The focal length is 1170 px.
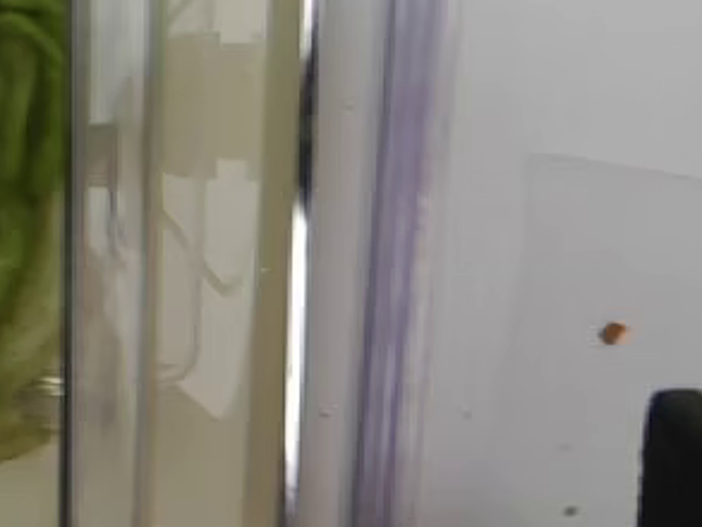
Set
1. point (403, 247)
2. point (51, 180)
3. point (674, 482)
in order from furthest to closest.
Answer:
1. point (403, 247)
2. point (51, 180)
3. point (674, 482)

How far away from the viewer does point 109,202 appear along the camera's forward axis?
0.751ft

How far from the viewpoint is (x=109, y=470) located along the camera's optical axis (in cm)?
25.9

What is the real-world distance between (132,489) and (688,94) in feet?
0.473

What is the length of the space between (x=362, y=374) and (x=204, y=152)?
0.194ft

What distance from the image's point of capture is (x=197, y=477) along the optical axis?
26.0cm

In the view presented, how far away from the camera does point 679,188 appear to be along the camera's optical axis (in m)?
0.241

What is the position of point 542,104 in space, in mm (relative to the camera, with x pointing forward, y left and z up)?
(236, -39, 32)

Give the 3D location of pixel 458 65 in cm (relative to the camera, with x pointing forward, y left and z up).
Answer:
(23.4, -2.2, 4.0)

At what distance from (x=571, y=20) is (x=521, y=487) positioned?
3.96 inches

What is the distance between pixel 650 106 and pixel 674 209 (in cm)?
2.2

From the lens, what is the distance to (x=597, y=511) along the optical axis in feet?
0.859

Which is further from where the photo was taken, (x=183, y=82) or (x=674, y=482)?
(x=183, y=82)

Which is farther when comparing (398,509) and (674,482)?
(398,509)

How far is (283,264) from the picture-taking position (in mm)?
246

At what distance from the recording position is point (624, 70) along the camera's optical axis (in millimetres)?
234

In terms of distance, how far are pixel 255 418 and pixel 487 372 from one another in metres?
0.051

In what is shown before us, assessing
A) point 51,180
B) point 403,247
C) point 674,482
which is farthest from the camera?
point 403,247

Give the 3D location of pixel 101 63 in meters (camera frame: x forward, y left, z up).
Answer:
(0.202, 0.044, 0.035)

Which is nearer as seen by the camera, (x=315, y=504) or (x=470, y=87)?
(x=470, y=87)

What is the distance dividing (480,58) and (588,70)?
2.1 centimetres

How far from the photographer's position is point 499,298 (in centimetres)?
24.9

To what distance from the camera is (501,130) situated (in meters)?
0.238
